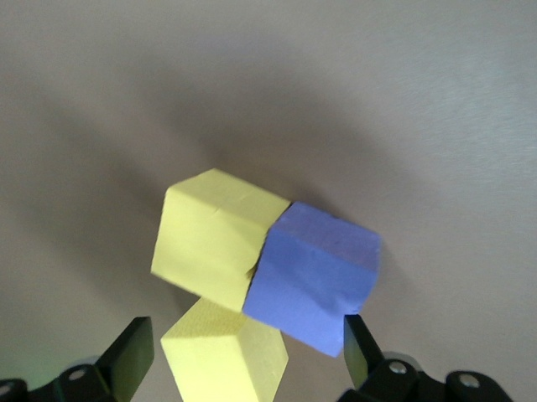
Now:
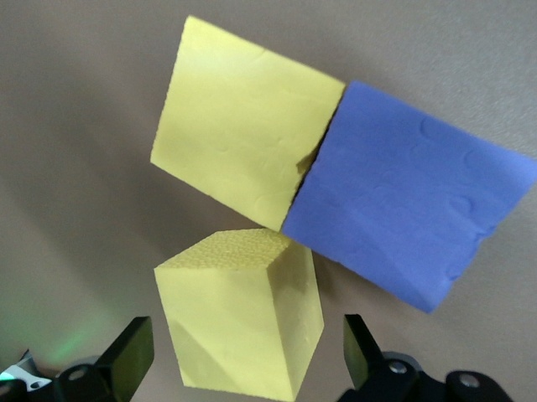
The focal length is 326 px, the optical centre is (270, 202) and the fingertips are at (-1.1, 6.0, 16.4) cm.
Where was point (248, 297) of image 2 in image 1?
[226, 354]
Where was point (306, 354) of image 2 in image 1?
[274, 383]
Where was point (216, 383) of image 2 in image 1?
out of view
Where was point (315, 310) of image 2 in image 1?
[279, 349]
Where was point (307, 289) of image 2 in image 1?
[271, 336]
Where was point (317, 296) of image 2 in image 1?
[280, 339]
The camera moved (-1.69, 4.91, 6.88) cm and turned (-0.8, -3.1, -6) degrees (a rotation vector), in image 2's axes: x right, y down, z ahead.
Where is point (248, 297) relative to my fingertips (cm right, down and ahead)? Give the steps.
In image 1: (226, 354)
Lens distortion: small
Corrected for the turn = (226, 354) rotated by (0.8, 3.1, 6) degrees = (229, 343)
Shift in y = 343 - 297 = 46 px
Pixels from centre = 343 - 202 = 141 px
Depth = (focal length · move down - pixels from centre · move ahead) / shift = (326 · 4.91 - 141 · 6.88) / 46 = (1600.66 - 970.08) / 46 = 630.58 / 46 = 13.7 cm
Right of the camera = (x - centre x) · depth / focal length = (248 - 270) · 13.7 / 326 = -0.9 cm
Down from the camera = (y - centre y) · depth / focal length = (297 - 202) · 13.7 / 326 = 4.0 cm
Offset = (right, down, depth) - fingertips = (-0.9, 4.0, 13.7) - (-1.1, 6.0, 16.4) = (0.2, -2.0, -2.7) cm
If I closed now, would that point be between the fingertips? no
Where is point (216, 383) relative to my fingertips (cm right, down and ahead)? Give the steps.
In image 1: out of view, so can't triangulate
Estimated depth ≈ 14.6 cm
Right of the camera = (x - centre x) · depth / focal length = (216 - 270) · 14.6 / 326 = -2.4 cm
Down from the camera = (y - centre y) · depth / focal length = (383 - 202) · 14.6 / 326 = 8.1 cm
Offset = (right, down, depth) - fingertips = (-2.4, 8.1, 14.6) - (-1.1, 6.0, 16.4) = (-1.3, 2.1, -1.8) cm
If I closed now, would that point be between the fingertips? no
